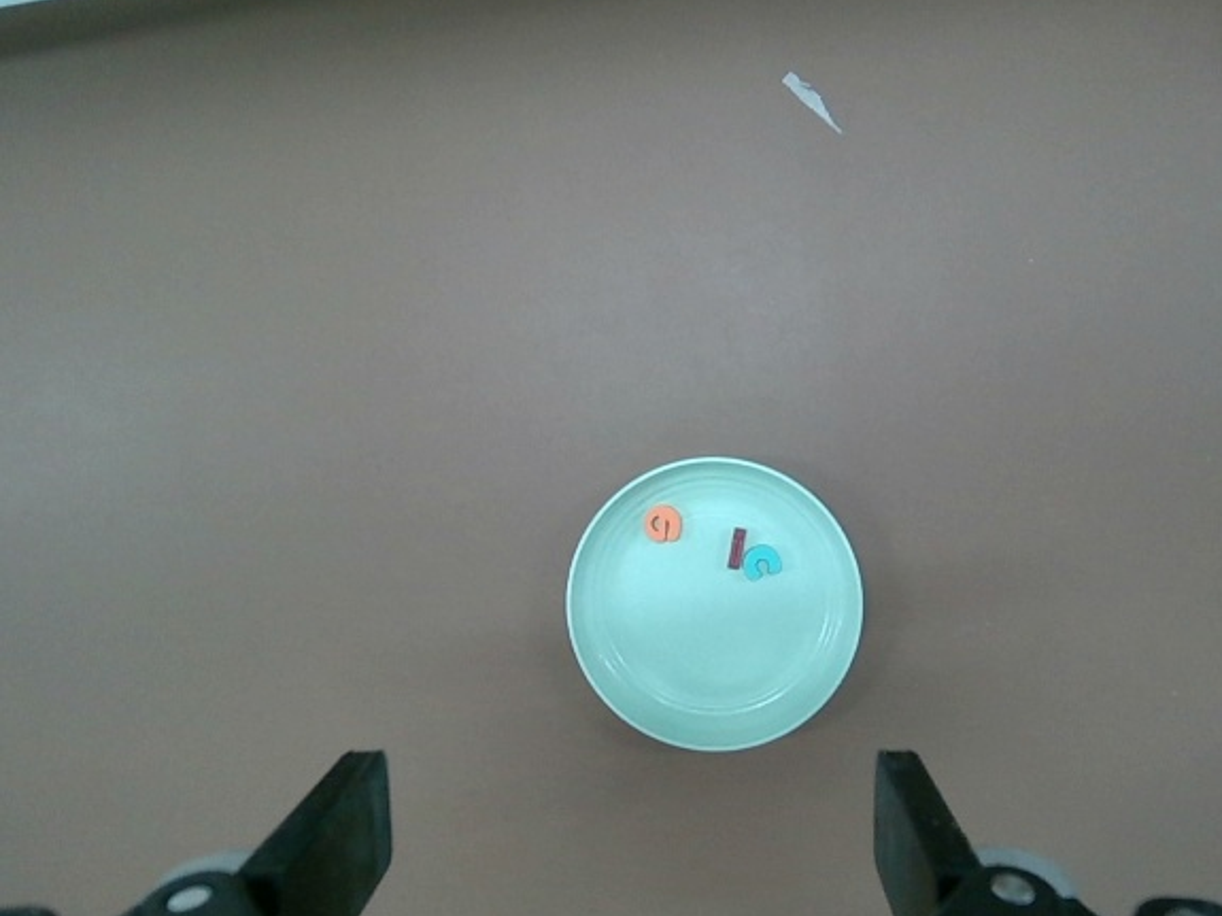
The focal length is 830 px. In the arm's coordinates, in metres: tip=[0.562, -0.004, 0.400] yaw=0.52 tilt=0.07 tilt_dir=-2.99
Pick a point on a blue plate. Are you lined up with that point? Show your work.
Blue plate: pixel (715, 659)
Where the gripper would land: (711, 511)
Gap right in the image ≈ 0.001 m
Gap up in the image ≈ -0.102 m
Image right, in the arm's axes = (cos(yaw), sin(yaw)) = (cos(0.52), sin(0.52)) = (0.868, 0.497)
Image up, in the arm's axes = (-sin(yaw), cos(yaw)) = (-0.497, 0.868)
Move = gap right · image right + gap up · image up = 0.001 · (0.868, 0.497) + (-0.102) · (-0.497, 0.868) = (0.052, -0.088) m
New position = tip + move = (0.562, -0.004) + (0.052, -0.088) = (0.614, -0.092) m
Distance to move = √(0.052² + (-0.088)²) = 0.102 m
Lined up (within 0.02 m)? 0.102 ≥ 0.02, so no
